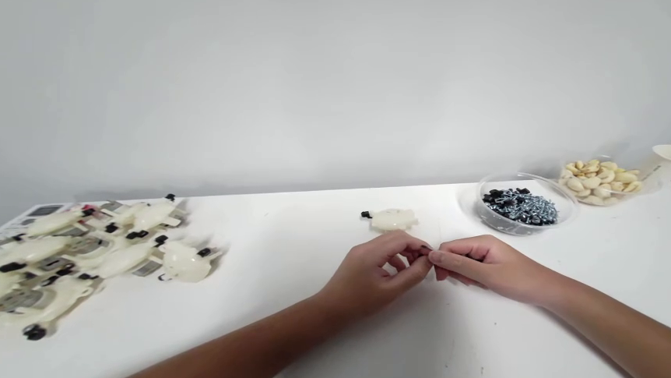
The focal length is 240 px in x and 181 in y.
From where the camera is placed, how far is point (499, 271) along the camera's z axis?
8.55 inches

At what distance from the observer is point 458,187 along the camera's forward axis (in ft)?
1.381

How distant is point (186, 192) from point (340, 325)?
1.643ft

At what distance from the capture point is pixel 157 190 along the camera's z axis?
628 mm

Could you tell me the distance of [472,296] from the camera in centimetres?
26.8

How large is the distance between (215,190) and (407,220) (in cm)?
43.1

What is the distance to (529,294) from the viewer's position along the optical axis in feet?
0.681

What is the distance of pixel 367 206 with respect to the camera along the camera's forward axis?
1.412ft

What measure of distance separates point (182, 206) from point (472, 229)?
506 millimetres

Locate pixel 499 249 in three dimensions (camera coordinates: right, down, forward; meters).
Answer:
(0.174, 0.088, 0.236)

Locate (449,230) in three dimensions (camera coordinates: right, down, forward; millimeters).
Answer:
(175, 86, 353)

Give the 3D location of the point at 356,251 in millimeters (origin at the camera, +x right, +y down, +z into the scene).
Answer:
(24, 90, 269)

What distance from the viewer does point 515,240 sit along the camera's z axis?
30.8cm

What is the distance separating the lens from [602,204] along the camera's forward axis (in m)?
0.315

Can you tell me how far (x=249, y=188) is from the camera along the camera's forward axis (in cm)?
56.5
